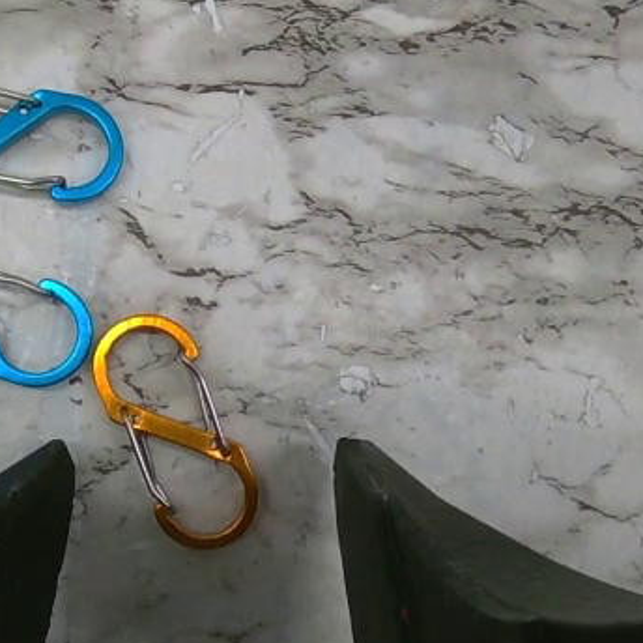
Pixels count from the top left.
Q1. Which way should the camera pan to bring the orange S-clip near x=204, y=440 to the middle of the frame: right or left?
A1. left

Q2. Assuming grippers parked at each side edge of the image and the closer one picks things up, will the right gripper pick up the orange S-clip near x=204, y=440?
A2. no

